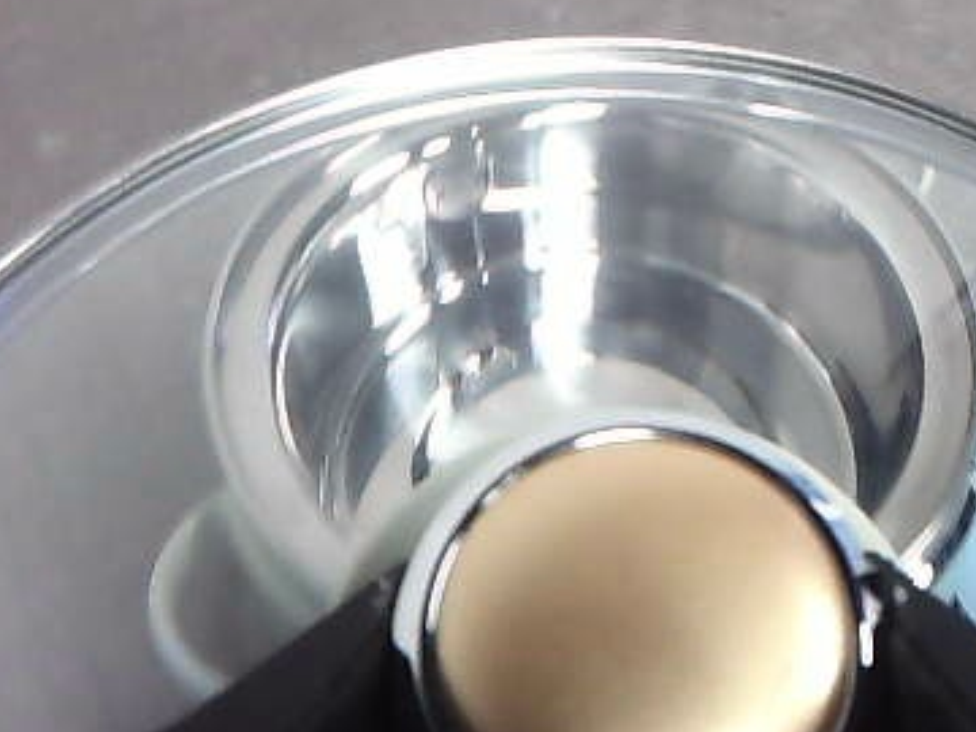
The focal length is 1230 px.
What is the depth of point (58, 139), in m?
0.603
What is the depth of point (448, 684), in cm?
10.3
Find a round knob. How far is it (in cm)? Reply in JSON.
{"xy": [652, 633], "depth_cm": 10.5}
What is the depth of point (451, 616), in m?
0.106
